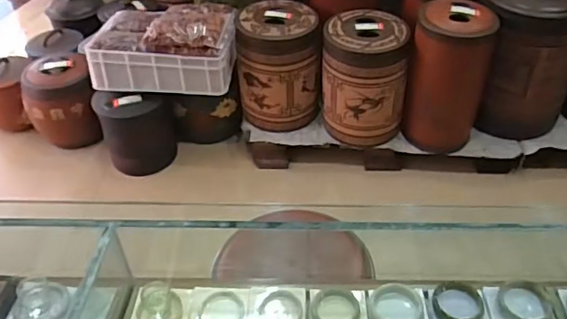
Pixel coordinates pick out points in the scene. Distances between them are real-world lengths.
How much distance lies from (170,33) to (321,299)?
1218 millimetres

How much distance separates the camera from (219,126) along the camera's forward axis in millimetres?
2042

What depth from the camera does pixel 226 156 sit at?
2035 mm

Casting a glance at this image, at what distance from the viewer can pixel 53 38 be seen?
230.3cm

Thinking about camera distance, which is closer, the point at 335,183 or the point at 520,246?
the point at 520,246

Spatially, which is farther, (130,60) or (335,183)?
(335,183)

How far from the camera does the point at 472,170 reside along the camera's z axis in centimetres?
189.1

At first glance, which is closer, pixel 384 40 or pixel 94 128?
pixel 384 40

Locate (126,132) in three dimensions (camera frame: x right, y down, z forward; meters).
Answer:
(-0.563, -0.100, 1.947)

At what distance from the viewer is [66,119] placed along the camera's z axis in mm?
1996

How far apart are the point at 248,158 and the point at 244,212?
25.1 centimetres

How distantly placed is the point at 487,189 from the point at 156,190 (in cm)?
122.4

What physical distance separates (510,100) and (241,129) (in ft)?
3.22

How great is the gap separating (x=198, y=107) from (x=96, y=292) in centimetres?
127.5

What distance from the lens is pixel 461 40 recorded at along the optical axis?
5.273ft

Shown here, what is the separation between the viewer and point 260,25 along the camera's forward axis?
1.73 metres

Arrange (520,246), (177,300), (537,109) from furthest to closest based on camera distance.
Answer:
(537,109), (520,246), (177,300)

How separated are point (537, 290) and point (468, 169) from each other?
3.977ft

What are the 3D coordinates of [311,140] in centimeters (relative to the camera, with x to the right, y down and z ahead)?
(10.5, -7.1, 192.3)

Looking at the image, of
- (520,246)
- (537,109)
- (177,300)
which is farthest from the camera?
(537,109)

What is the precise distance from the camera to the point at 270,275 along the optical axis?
103.2 cm

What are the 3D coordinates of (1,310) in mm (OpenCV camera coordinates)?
(-370, 197, 743)

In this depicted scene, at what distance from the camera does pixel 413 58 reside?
169.1cm
